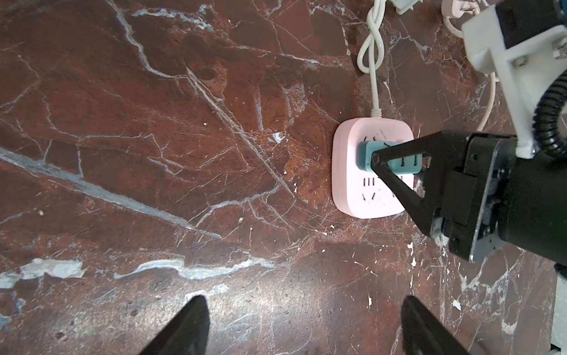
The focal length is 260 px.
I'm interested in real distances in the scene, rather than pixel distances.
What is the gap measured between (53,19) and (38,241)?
0.136m

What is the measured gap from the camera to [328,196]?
27.7 centimetres

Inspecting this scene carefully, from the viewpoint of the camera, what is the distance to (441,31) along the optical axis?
331 millimetres

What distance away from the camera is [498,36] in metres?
0.140

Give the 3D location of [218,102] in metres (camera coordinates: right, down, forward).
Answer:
(-0.054, -0.060, 0.225)

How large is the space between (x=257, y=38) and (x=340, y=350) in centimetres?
32.3

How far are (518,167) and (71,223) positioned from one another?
286 mm

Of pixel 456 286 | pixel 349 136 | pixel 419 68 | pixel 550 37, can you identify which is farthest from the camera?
pixel 456 286

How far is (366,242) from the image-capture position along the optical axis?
0.999 feet

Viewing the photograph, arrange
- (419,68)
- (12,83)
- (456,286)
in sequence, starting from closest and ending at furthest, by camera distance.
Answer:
(12,83) → (419,68) → (456,286)

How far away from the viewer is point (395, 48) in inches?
11.75

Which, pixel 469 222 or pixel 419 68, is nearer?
pixel 469 222

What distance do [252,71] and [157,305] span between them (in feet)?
0.648

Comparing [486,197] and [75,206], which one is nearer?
[486,197]

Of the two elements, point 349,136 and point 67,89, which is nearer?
point 67,89

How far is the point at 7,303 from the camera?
186 millimetres

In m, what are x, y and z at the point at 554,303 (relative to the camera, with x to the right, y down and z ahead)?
(0.632, 0.275, 0.560)

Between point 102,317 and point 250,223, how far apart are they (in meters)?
0.122

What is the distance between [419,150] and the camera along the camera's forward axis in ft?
0.561

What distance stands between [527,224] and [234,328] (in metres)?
0.236

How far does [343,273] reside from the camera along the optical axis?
29.5cm

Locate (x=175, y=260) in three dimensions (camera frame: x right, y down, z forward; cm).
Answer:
(-8.6, 6.2, 22.4)

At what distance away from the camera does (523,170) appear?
132mm
